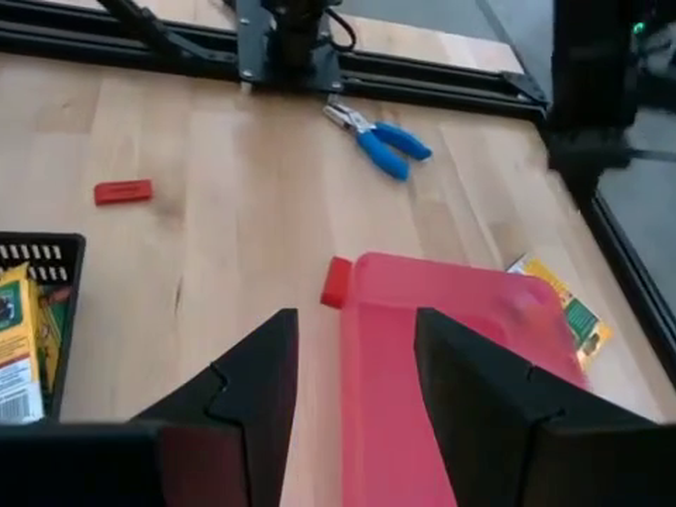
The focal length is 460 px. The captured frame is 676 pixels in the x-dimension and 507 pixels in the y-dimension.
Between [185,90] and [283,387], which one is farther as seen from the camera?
[185,90]

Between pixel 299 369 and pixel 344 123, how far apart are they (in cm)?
30.6

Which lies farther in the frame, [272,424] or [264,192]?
[264,192]

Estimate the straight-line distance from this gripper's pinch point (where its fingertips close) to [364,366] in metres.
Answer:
0.289

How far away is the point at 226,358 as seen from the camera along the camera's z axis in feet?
0.252

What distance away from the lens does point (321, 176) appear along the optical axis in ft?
1.622

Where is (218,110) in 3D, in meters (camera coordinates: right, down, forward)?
(-0.134, -0.160, 0.505)

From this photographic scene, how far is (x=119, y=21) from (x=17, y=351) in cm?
35.5

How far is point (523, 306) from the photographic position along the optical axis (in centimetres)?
42.9

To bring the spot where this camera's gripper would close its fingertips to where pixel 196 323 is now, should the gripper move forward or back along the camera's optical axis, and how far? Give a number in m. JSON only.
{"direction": "forward", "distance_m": 0.257}

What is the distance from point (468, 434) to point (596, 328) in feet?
1.557

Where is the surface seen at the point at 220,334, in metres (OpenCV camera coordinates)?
(-0.096, 0.066, 0.367)

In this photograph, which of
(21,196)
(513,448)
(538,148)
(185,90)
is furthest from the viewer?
(538,148)

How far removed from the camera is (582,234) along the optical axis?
564 mm

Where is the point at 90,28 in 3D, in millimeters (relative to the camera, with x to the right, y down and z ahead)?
(-278, -253, 495)

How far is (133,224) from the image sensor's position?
399 millimetres

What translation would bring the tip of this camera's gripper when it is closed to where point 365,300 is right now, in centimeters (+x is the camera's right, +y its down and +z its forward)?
(1.9, 2.5, 30.9)

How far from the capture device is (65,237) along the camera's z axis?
314mm

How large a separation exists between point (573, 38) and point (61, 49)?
500mm

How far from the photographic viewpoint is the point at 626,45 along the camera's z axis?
1.179ft

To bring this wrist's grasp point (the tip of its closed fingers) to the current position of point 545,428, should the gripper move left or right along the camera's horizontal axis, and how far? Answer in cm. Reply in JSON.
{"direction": "right", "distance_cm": 2.0}

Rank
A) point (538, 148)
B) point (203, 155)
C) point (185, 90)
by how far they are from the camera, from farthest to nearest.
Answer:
point (538, 148) → point (185, 90) → point (203, 155)

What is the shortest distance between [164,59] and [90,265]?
264mm

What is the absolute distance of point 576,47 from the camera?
1.222ft

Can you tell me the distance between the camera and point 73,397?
0.311 meters

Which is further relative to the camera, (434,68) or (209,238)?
(434,68)

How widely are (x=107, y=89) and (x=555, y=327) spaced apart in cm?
50.0
